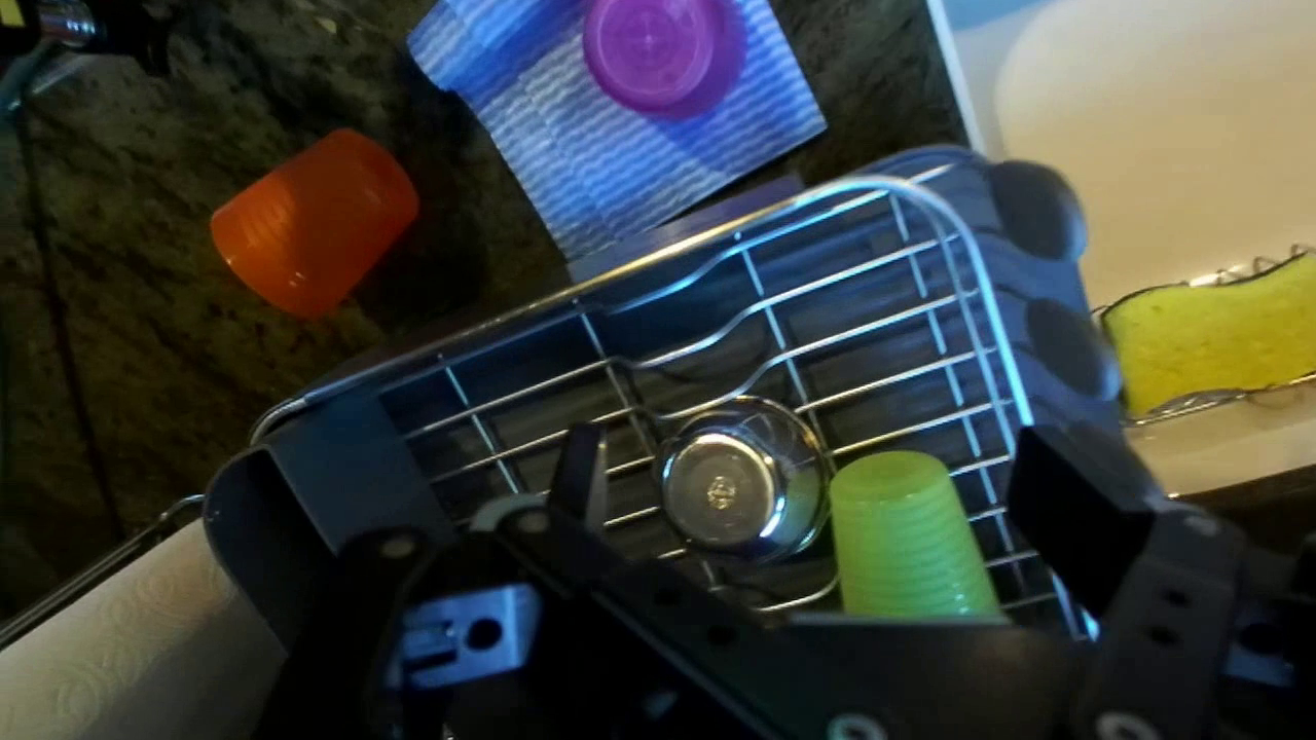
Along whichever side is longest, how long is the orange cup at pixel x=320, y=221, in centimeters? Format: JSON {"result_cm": 10.1}
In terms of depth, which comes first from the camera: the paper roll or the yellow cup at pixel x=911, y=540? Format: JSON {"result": "yellow cup"}
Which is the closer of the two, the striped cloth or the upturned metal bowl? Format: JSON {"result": "upturned metal bowl"}
